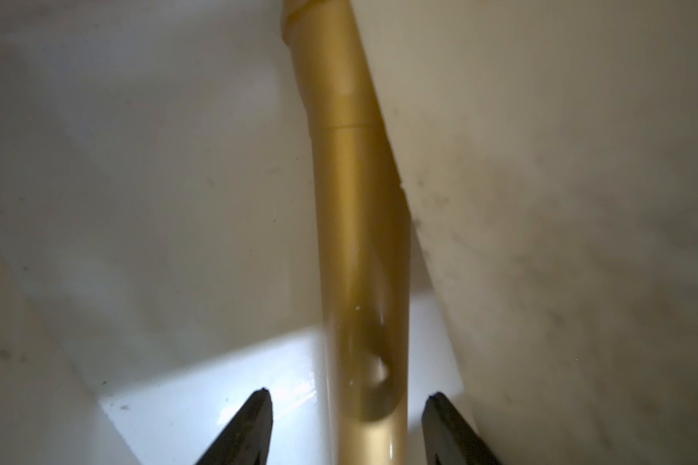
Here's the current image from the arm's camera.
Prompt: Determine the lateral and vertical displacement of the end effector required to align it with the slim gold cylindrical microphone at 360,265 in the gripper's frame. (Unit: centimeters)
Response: right: 0.5 cm, up: 4.4 cm

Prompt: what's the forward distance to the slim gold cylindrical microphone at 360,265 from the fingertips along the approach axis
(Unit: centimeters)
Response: 1.4 cm

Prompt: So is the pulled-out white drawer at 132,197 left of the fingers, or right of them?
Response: left

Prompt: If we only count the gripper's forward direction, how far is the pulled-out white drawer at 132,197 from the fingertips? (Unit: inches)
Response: 1.7 in

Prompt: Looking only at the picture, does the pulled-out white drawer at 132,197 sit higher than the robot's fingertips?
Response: yes

